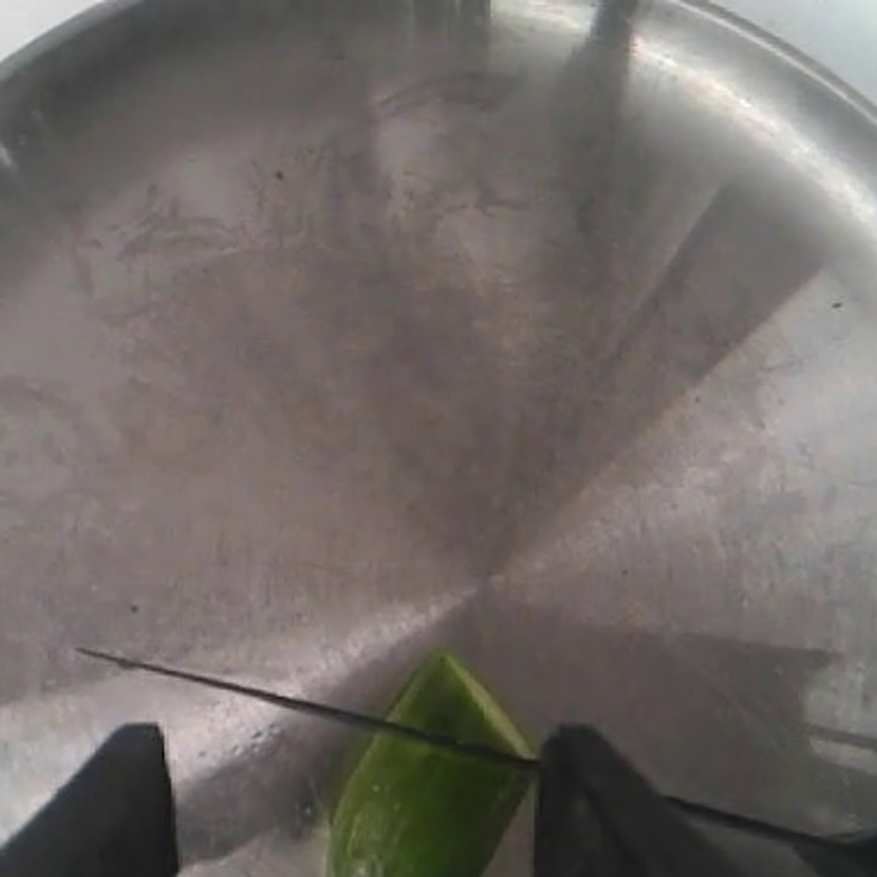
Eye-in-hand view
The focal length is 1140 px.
The planar move that aligns the end effector with the green pepper is 1.0 centimetres to the right and 3.0 centimetres down.
Along the tool axis, the green pepper sits beyond the tool tip by 3.9 centimetres.
